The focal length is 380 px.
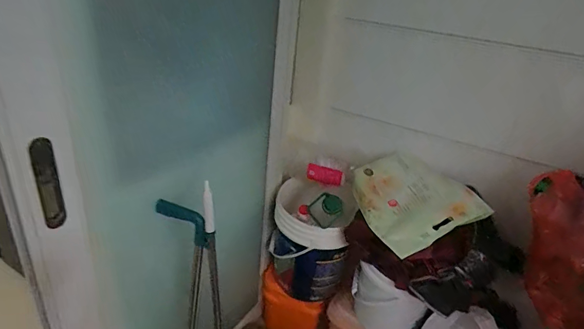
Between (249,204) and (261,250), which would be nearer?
(249,204)

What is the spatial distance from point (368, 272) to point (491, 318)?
1.163ft

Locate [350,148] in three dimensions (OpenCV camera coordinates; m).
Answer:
(0.210, -0.058, 1.386)

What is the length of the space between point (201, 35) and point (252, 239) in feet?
3.262

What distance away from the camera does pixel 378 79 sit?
1.300 meters

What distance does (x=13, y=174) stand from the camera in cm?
61.2

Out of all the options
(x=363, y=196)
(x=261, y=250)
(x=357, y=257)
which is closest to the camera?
(x=363, y=196)

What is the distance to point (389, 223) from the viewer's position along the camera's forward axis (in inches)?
41.17

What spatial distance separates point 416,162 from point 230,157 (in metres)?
0.577

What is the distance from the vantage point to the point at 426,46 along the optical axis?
4.249 ft

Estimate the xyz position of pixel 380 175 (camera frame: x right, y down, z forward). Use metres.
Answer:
(0.276, 0.034, 1.196)

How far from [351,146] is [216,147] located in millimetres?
566

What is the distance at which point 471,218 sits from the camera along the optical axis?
3.302ft

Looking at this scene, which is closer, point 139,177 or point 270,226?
point 139,177

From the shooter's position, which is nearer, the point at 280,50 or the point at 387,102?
the point at 280,50

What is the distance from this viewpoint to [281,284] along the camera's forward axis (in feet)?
4.344

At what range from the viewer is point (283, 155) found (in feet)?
4.416

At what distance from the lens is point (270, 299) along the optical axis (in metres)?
1.417

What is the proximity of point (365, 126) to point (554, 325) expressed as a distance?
77.8 cm

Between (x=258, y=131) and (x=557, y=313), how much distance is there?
35.12 inches

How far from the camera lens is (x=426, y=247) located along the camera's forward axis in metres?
0.982

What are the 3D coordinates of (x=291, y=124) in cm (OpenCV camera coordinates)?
(-0.3, -13.4, 129.5)

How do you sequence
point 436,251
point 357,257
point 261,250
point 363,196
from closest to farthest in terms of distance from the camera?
point 436,251 < point 363,196 < point 357,257 < point 261,250
